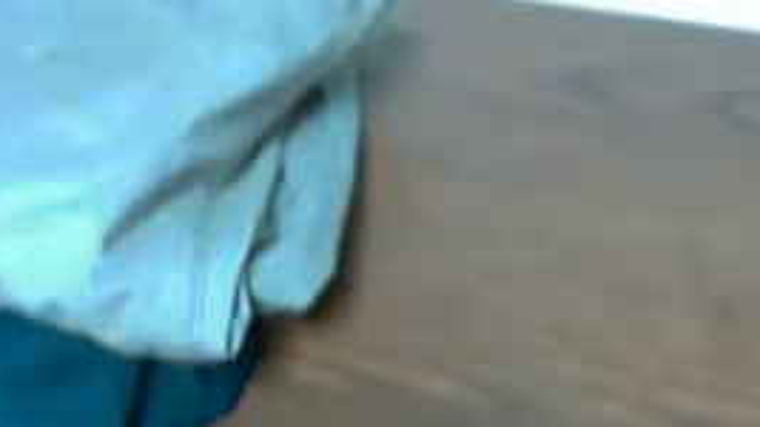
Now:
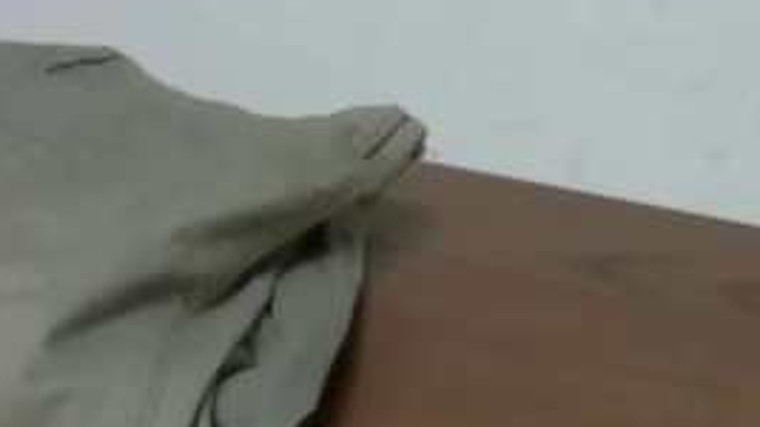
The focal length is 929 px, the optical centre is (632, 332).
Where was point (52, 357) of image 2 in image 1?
[109, 260]
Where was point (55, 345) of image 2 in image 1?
[109, 250]
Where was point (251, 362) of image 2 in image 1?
[274, 234]
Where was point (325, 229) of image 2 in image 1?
[319, 85]
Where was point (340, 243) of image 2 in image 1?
[334, 89]
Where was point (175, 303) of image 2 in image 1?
[199, 190]
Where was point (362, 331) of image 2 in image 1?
[367, 173]
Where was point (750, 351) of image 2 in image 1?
[726, 166]
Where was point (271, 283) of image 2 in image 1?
[279, 147]
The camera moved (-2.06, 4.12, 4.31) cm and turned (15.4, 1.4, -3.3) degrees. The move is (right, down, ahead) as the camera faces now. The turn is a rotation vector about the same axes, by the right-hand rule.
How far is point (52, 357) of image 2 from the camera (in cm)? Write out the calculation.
Match in image 1: (109, 260)
Lens distortion: small
With the camera's turn undone = (109, 260) rotated by (-15.4, -1.4, 3.3) degrees = (70, 481)
Shift in y = 481 - 357 = 124 px
Pixels from centre = 481 - 332 = 149 px
Depth = (focal length * move down - pixels from centre * move ahead) / shift = (929 * 4.12 - 149 * 4.31) / 124 = (3827.48 - 642.19) / 124 = 3185.29 / 124 = 25.7 cm
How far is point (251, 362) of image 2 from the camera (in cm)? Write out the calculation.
Match in image 1: (274, 234)
Lens distortion: small
With the camera's turn undone = (274, 234) rotated by (-15.4, -1.4, 3.3) degrees = (245, 464)
Shift in y = 464 - 362 = 102 px
Pixels from centre = 464 - 332 = 132 px
Depth = (focal length * move down - pixels from centre * move ahead) / shift = (929 * 4.12 - 132 * 4.31) / 102 = (3827.48 - 568.92) / 102 = 3258.56 / 102 = 31.9 cm
